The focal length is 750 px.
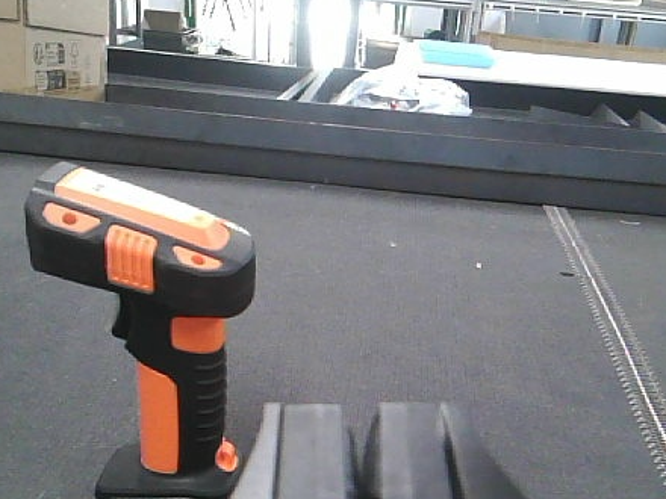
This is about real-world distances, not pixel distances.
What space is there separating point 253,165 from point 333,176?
0.104 meters

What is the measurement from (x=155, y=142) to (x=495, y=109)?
1205mm

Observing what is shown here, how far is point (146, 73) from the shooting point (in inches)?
79.86

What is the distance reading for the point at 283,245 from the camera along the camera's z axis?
772 mm

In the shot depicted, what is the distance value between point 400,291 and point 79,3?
712 millimetres

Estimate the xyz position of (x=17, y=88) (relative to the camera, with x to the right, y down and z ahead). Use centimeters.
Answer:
(-41.0, -21.0, 99.9)

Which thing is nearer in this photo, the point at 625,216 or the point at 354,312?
the point at 354,312

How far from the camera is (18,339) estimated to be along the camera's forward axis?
0.578m

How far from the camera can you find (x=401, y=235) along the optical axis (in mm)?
816

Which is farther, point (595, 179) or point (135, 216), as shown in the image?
point (595, 179)

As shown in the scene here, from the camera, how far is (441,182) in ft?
3.092

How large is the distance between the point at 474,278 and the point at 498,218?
0.592 ft

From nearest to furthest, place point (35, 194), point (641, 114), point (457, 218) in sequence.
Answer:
point (35, 194)
point (457, 218)
point (641, 114)

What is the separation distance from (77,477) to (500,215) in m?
0.596

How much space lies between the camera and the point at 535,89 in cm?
196.8

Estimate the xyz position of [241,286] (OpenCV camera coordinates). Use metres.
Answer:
(-0.043, 0.018, 0.355)

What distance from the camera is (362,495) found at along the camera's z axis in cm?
9.5

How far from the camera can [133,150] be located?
97.9cm

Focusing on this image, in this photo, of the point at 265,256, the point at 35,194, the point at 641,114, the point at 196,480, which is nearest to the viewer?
the point at 35,194

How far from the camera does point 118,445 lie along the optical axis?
0.468 meters

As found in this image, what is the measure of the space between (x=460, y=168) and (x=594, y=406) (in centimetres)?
45.2

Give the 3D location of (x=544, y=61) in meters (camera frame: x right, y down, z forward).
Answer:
(0.690, -0.618, 2.456)

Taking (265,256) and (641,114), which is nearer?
(265,256)
